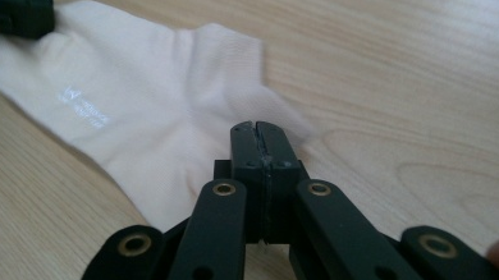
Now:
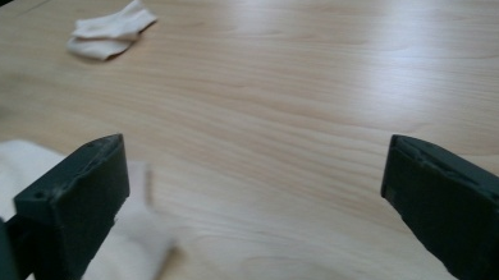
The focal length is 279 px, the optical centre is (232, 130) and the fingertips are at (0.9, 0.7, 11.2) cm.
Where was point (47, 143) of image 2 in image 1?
[120, 4]
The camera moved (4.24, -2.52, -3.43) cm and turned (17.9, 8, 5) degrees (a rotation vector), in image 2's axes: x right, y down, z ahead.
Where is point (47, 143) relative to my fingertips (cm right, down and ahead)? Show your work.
Same point in image 1: (120, 4)
Lens distortion: small
With the camera's turn undone = (120, 4) rotated by (-17.9, -8, -5) degrees = (76, 105)
Parallax in y = 105 - 143 = -38 px
Pixels from centre = 105 - 130 = -25 px
Depth = (focal length · move down - pixels from centre · move ahead) / parallax = (279 · (-2.52) - (-25) · (-3.43)) / (-38) = (-703.08 - 85.75) / (-38) = -788.83 / (-38) = 20.8 cm
Right of the camera = (x - centre x) · depth / focal length = (47 - 232) · 20.8 / 279 = -13.8 cm
Down from the camera = (y - centre y) · depth / focal length = (143 - 130) · 20.8 / 279 = 1.0 cm
From the fingertips = (right, down, depth) - fingertips = (-13.8, 1.0, 20.8) - (0.9, 0.7, 11.2) = (-14.7, 0.3, 9.6) cm
Is that point where the fingertips would close? no
